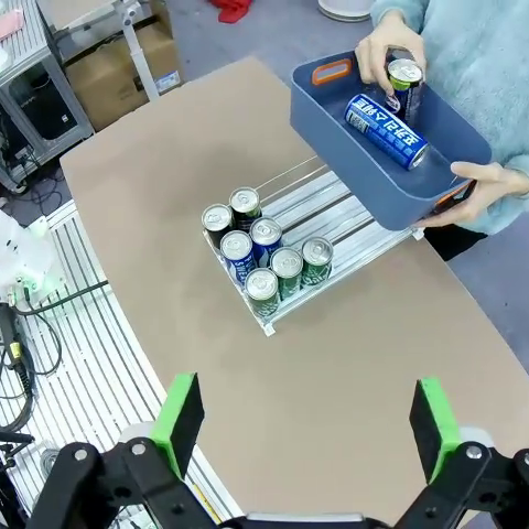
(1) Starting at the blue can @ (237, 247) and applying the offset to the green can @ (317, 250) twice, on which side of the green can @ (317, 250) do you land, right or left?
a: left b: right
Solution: b
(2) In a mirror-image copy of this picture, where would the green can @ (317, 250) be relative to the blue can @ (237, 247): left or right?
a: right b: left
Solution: b
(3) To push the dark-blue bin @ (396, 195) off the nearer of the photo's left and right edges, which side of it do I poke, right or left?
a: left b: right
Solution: a
